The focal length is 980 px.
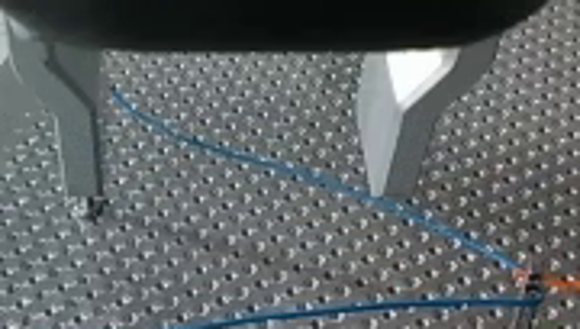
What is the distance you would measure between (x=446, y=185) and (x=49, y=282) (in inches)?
11.08

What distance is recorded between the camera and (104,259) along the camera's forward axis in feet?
2.094

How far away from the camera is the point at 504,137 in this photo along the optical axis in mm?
747

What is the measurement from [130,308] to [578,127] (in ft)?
1.191

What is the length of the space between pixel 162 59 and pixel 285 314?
11.13 inches

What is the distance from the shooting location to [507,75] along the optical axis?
80.1cm

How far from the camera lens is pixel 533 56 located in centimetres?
82.1

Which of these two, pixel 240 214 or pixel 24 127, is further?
pixel 24 127

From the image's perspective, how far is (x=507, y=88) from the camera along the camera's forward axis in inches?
31.08

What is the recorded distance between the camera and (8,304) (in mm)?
607

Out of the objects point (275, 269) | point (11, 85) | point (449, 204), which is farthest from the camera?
point (11, 85)

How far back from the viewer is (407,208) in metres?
0.664

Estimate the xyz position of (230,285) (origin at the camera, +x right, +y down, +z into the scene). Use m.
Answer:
(-0.038, 0.077, 0.630)

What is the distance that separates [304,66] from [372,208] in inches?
6.41

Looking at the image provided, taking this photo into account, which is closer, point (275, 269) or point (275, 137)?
point (275, 269)

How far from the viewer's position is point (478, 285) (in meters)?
0.643

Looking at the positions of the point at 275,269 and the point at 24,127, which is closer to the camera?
the point at 275,269

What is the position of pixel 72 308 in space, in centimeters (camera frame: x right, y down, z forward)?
(-13.6, 9.0, 60.8)

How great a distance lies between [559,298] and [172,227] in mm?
247

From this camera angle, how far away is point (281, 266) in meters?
0.643

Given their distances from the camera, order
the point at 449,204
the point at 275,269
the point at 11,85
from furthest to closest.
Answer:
the point at 11,85, the point at 449,204, the point at 275,269

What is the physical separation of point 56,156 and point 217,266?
0.158 meters

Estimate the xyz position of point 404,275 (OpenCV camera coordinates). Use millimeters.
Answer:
(72, 70, 645)
